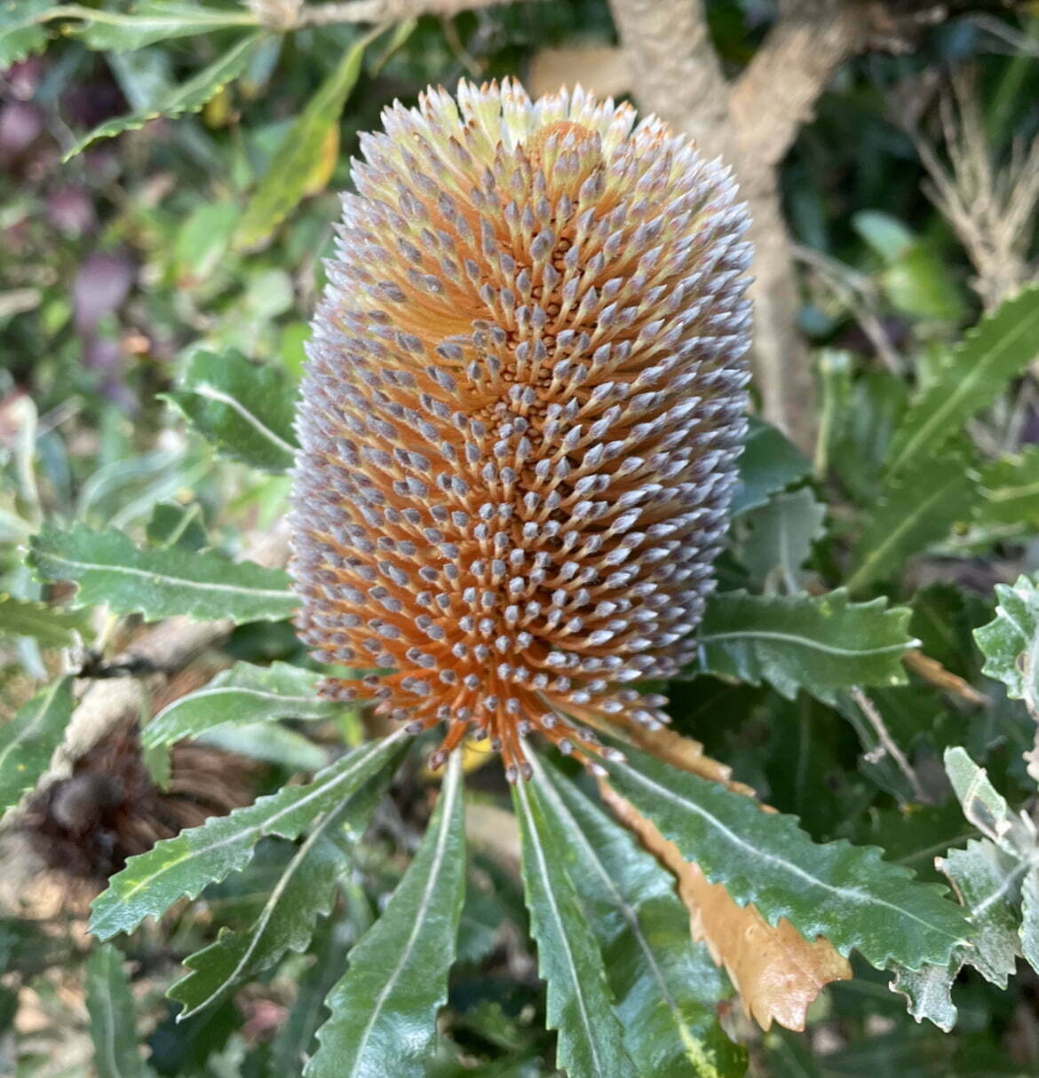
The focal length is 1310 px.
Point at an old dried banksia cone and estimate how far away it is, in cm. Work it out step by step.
Position in the image: (518, 416)
Endpoints: (507, 772), (561, 93)
Size in pixels = sqrt((561 - 507)^2 + (772 - 93)^2) = 681 px
True size ≈ 11.5 cm
Depth = focal length * true size / size in pixels = 1310 * 11.5 / 681 = 22.1 cm
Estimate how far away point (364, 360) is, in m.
0.22
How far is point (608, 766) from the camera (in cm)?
24.6
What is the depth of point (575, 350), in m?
0.21
